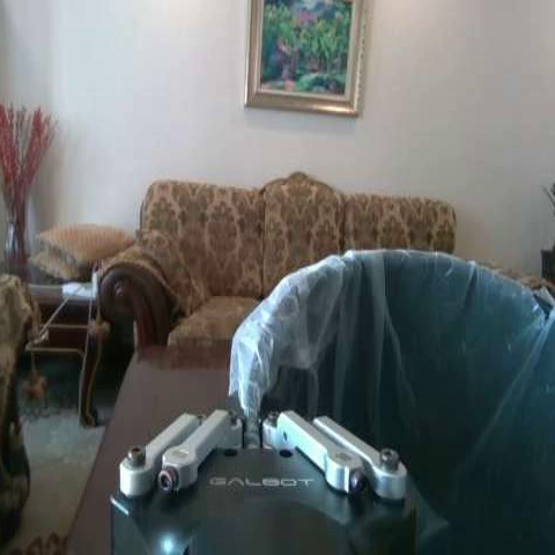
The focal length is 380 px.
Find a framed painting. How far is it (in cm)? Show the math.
Position in the image: (305, 54)
Edge pixels: (248, 53), (365, 58)
Apparent span = sqrt((365 - 248)^2 + (58 - 53)^2) = 117 px
Physical span: about 81.2 cm
Depth = focal length * physical span / apparent span = 380 * 81.2 / 117 = 263.7 cm
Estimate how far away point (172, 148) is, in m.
2.594
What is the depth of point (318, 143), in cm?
268.0
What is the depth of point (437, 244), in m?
2.232
